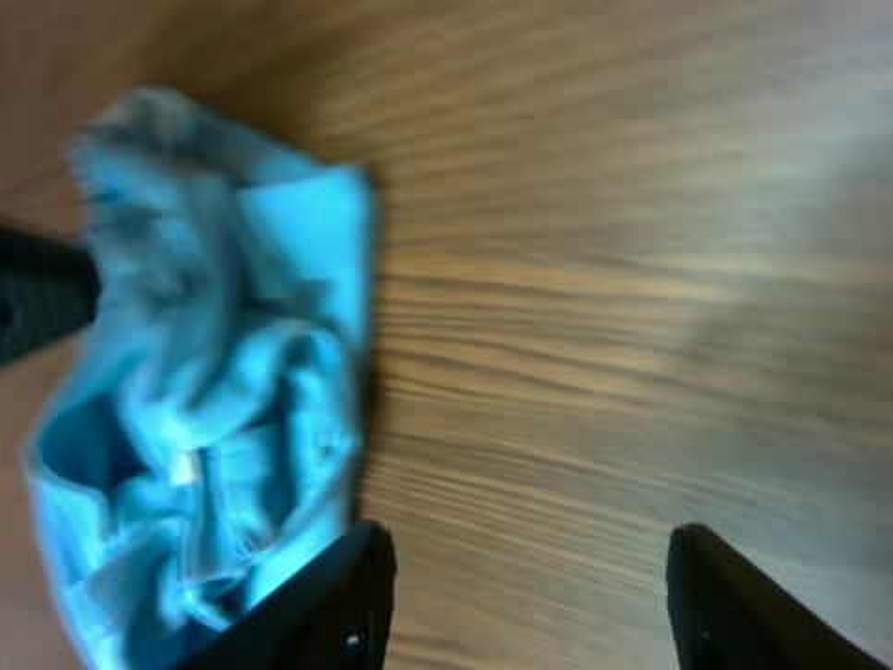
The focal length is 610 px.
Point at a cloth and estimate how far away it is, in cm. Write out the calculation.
Pixel: (192, 453)
Edge pixels: (73, 370), (360, 412)
Apparent size = sqrt((360 - 73)**2 + (412 - 370)**2) = 290 px
True size ~ 11.6 cm
Distance = focal length * true size / apparent size = 610 * 11.6 / 290 = 24.4 cm
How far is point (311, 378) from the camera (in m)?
0.240
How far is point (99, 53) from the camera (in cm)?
30.1
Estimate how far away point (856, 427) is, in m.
0.167
